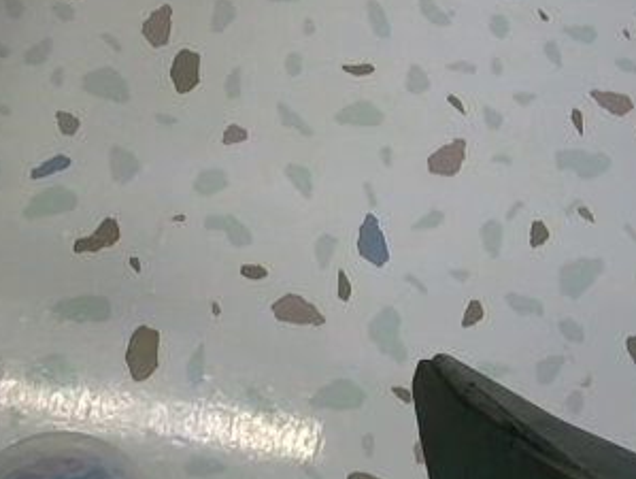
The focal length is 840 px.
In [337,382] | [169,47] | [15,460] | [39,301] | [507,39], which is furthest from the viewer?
[507,39]

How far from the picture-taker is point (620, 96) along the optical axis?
1.317ft

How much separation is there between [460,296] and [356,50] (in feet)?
0.38

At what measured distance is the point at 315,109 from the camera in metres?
0.35

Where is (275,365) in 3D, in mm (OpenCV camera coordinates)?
(-16, 47, 313)

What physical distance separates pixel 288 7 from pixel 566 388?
19.6 cm

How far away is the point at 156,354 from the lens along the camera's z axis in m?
0.30

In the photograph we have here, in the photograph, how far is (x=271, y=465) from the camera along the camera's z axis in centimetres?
30.0

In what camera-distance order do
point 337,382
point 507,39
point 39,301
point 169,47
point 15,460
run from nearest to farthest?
point 15,460 → point 39,301 → point 337,382 → point 169,47 → point 507,39

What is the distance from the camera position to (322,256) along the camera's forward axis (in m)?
0.33

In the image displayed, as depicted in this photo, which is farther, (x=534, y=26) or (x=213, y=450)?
(x=534, y=26)

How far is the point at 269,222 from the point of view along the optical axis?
331 mm

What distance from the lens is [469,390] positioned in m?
0.13

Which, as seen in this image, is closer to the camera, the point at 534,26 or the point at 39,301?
the point at 39,301

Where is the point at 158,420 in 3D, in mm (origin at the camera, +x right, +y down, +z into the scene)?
(-57, 65, 293)

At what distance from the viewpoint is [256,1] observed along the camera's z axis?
364mm

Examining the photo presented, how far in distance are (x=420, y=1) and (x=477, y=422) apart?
0.30 meters

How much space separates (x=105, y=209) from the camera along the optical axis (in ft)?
1.03

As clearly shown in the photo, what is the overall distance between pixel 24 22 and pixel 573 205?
24.2cm

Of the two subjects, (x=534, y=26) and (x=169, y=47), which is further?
(x=534, y=26)

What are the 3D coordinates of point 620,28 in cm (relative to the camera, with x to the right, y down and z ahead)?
(13.9, -9.8, 41.5)

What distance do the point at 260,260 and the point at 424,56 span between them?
0.12m

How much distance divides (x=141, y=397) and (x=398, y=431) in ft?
0.32
